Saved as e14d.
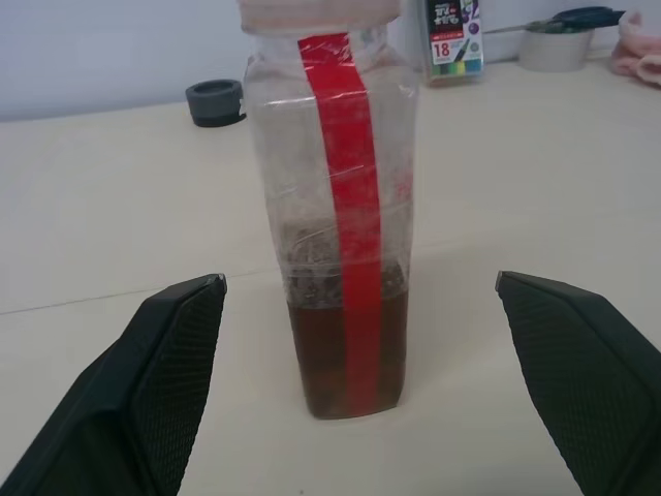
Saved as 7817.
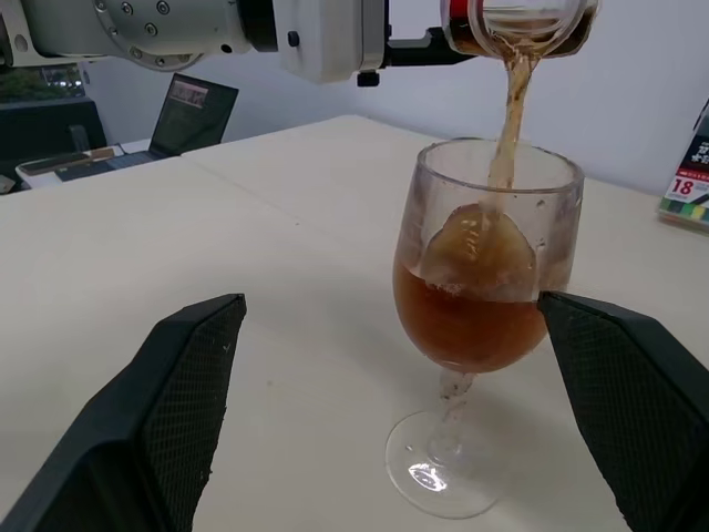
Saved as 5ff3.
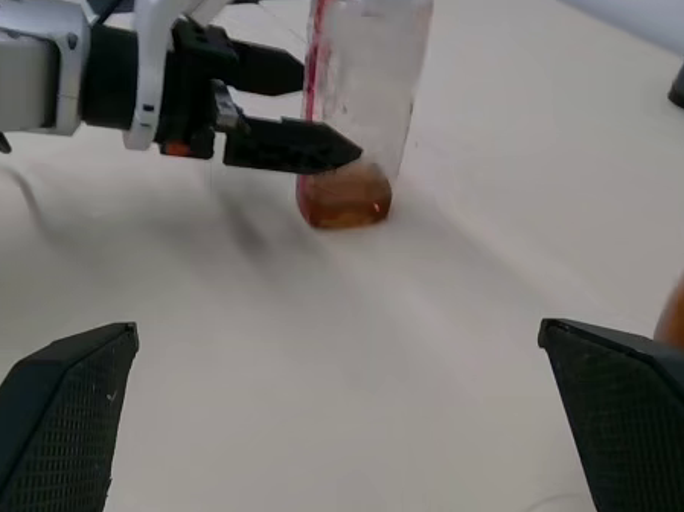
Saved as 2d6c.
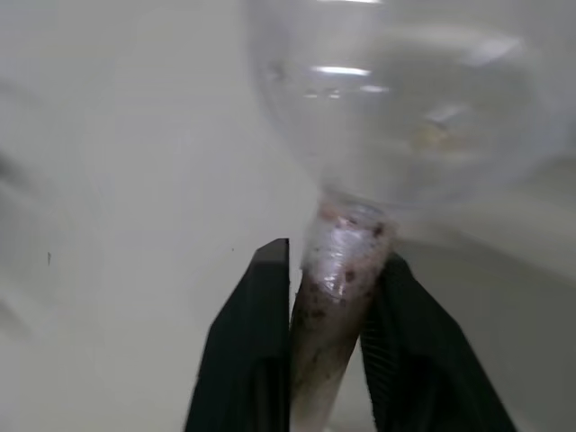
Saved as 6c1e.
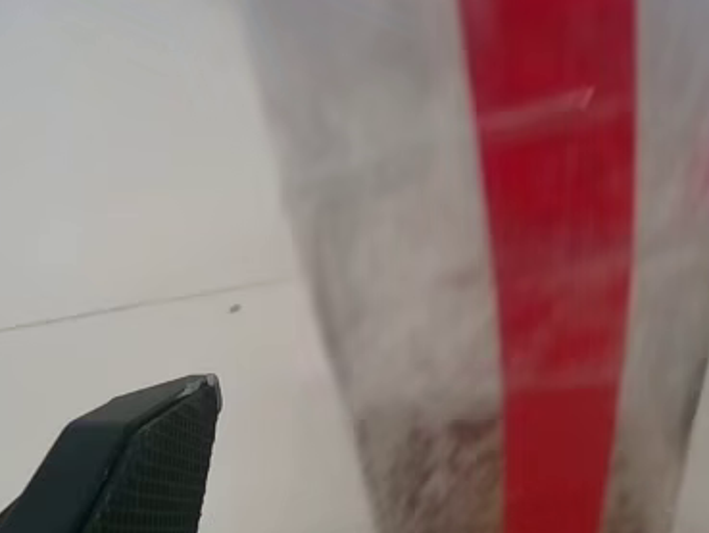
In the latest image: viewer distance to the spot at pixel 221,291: 23.2 centimeters.
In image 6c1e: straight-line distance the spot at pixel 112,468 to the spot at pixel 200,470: 2.6 centimeters.
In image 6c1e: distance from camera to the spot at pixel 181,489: 8.7 centimeters.
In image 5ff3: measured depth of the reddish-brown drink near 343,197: 36.5 centimeters.
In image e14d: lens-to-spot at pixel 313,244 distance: 12.1 centimeters.
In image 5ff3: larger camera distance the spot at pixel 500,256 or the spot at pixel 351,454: The spot at pixel 500,256.
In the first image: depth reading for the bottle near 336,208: 11.5 centimeters.
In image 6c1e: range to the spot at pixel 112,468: 7.1 centimeters.
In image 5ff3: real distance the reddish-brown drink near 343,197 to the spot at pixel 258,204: 5.8 centimeters.
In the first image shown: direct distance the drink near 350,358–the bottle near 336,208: 6.0 centimeters.
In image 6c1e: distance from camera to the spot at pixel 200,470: 9.5 centimeters.
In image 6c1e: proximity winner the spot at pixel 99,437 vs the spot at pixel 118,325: The spot at pixel 99,437.
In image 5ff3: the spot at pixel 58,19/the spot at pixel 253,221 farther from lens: The spot at pixel 253,221.
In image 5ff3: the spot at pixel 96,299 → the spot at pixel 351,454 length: 15.2 centimeters.
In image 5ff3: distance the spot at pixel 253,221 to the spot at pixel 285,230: 2.1 centimeters.
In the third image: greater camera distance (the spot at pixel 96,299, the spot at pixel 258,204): The spot at pixel 258,204.
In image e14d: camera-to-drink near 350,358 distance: 14.6 centimeters.
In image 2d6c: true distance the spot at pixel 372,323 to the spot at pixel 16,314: 25.3 centimeters.
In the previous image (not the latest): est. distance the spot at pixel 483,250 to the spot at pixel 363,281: 4.5 centimeters.
